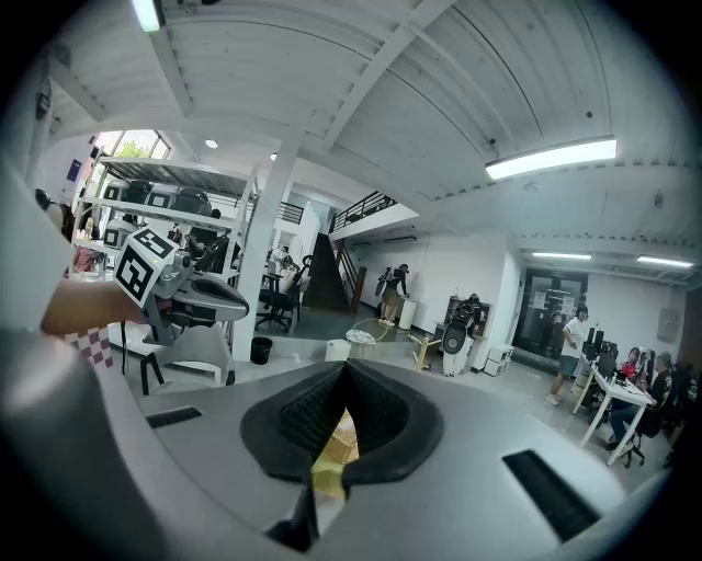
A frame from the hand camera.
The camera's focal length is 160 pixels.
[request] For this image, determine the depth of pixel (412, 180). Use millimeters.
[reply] Somewhere near 2248 mm.
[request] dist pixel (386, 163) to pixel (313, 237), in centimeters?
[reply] roughly 249.3 cm
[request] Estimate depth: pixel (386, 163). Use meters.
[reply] I'd estimate 2.026 m.
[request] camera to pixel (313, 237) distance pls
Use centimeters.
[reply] Pixel (313, 237) sits about 398.7 cm away.
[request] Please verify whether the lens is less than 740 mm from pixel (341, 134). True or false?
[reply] false
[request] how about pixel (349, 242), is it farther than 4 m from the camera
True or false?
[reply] true
